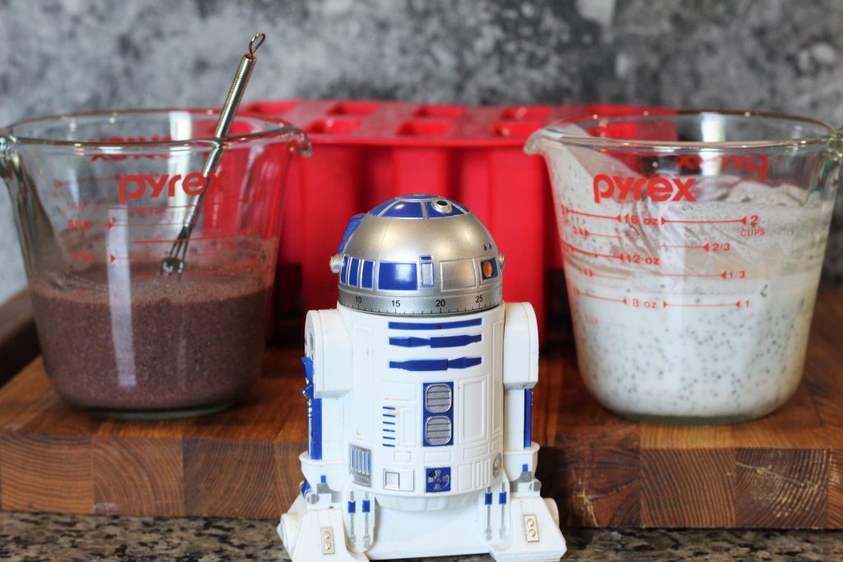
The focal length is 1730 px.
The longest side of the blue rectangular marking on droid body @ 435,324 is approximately 30 mm.
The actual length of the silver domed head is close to 55 mm.
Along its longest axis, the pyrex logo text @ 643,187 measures 35 mm.
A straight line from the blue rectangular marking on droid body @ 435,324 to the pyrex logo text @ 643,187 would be 109 mm long.
